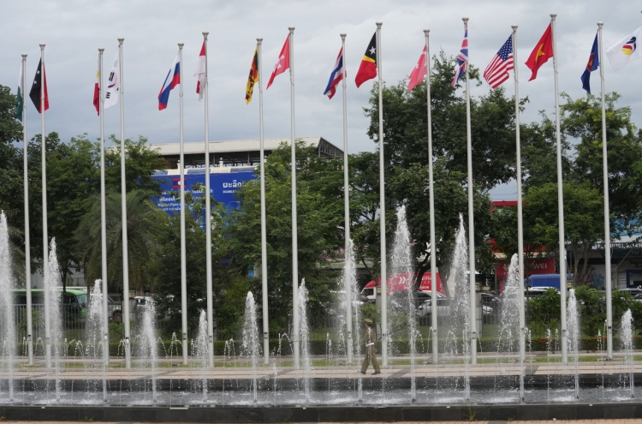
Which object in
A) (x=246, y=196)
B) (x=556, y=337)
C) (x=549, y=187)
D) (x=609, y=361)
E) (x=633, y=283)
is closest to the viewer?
(x=609, y=361)

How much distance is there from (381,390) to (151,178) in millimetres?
31163

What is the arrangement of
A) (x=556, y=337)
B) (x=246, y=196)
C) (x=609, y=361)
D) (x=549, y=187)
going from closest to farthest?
(x=609, y=361)
(x=556, y=337)
(x=246, y=196)
(x=549, y=187)

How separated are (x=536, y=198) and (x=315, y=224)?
17221 mm

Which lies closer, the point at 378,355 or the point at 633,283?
the point at 378,355

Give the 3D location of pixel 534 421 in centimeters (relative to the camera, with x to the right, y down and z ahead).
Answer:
(384, 377, 1500)

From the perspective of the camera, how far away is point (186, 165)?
77312 mm

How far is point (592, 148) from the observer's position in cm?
4631

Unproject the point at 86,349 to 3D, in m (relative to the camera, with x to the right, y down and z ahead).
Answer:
(-9.03, 5.28, 32.19)

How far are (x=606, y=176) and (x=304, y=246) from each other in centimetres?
1184

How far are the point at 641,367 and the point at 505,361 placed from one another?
474cm

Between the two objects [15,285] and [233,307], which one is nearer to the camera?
[233,307]

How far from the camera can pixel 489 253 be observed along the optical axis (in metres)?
34.5

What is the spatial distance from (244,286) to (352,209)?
11.2m

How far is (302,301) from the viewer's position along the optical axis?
2853 centimetres

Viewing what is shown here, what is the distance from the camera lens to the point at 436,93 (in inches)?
1790

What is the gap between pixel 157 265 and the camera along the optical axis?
32.2 meters

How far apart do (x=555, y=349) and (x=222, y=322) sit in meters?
12.4

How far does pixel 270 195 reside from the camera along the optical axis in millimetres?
34281

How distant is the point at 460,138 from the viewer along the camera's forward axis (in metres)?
43.6

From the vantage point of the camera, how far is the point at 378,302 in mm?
34125

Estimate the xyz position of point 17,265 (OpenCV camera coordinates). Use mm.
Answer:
(-14527, 2541, 39969)

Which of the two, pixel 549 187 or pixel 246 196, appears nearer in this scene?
pixel 246 196
